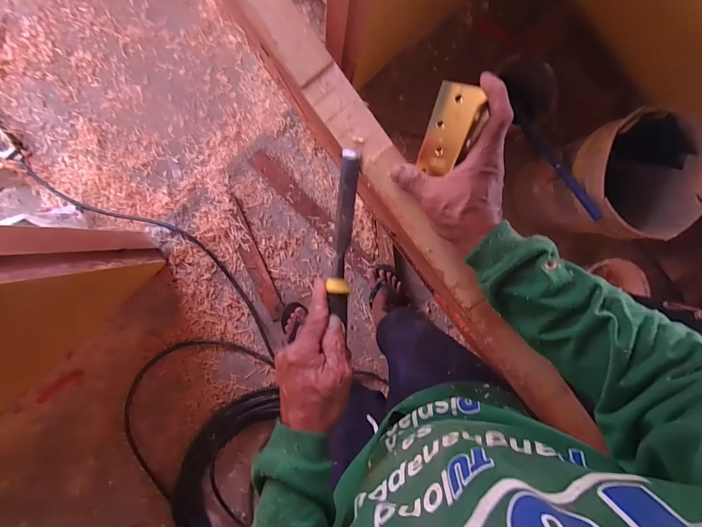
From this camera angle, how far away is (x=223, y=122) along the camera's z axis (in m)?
1.15

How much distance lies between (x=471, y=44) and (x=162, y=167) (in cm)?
107.6

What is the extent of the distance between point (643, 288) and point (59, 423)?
1913 millimetres

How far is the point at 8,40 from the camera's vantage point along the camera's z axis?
101.7cm

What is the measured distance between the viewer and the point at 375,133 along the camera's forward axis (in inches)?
13.72

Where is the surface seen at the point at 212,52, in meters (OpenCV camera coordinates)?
(-0.447, -0.679, 1.109)

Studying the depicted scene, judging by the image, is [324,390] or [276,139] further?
[276,139]

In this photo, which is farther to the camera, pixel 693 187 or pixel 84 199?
pixel 84 199

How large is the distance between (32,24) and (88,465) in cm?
140.4

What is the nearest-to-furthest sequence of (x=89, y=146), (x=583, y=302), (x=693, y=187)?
(x=583, y=302) < (x=693, y=187) < (x=89, y=146)

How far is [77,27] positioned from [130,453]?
134.5 centimetres

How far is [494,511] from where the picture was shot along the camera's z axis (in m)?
0.21

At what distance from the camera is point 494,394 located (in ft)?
1.54

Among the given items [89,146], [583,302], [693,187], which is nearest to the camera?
[583,302]

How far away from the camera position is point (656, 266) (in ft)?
3.94

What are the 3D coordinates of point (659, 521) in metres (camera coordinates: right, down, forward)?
(0.153, 0.127, 0.170)

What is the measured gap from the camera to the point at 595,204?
0.84m

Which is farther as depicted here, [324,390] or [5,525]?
[5,525]

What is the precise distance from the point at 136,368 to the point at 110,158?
27.66 inches

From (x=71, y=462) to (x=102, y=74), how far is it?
125.2cm

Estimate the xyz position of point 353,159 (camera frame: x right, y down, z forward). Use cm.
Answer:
(0.3, -10.6, 35.2)

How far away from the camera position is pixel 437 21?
1.14m

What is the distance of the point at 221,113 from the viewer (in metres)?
1.14
